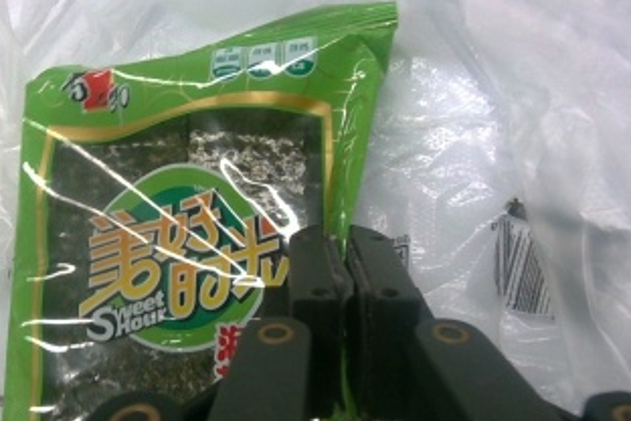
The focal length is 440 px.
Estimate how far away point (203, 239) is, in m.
0.106
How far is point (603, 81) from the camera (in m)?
0.109
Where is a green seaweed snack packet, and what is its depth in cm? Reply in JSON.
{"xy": [174, 247], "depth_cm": 10.7}
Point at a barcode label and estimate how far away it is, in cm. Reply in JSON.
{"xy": [518, 264], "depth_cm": 10.8}
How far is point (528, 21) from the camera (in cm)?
11.9
